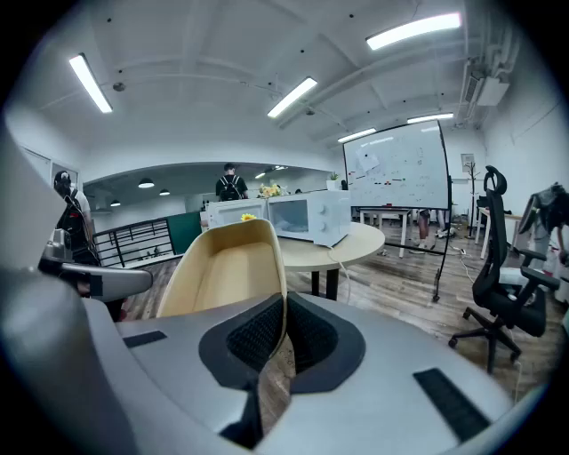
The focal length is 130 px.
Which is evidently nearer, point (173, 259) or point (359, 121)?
point (173, 259)

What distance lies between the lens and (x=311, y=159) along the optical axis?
4.925m

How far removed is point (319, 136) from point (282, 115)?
190.9 cm

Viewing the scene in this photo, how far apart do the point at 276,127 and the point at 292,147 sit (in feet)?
2.961

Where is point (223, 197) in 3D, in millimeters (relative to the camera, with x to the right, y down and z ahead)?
(-931, -446, 1899)

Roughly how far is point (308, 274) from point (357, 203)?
1.167 m

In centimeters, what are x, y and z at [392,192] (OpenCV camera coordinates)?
(121.1, -39.6, 126.3)

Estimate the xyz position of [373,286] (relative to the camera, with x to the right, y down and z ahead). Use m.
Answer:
(0.981, 0.659, 1.267)

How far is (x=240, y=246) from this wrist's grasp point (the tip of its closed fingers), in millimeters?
115

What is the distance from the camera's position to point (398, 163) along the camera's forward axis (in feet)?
3.699

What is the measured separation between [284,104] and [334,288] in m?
2.985

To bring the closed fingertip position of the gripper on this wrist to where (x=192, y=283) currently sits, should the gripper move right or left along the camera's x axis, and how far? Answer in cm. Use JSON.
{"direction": "left", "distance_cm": 10.6}

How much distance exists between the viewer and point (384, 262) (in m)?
1.696

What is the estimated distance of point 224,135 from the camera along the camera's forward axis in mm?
2945

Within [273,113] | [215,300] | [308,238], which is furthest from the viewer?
[273,113]

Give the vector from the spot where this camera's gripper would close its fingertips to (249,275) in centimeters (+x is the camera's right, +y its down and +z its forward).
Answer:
(-3.7, 0.7, 5.1)

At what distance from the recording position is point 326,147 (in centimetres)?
517.9

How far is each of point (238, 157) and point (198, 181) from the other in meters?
1.455

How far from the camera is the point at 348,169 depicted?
1.654 meters

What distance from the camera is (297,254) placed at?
22.24 inches

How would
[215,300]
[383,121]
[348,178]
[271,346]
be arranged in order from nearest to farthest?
[271,346] → [215,300] → [348,178] → [383,121]

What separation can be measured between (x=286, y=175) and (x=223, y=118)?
3120 millimetres

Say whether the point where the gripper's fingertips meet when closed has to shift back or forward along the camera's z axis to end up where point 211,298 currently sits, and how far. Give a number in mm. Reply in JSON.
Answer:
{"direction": "forward", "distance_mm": 34}

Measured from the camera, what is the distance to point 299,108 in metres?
2.907

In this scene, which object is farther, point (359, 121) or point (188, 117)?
point (359, 121)

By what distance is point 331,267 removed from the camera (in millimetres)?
460

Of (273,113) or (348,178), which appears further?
(273,113)
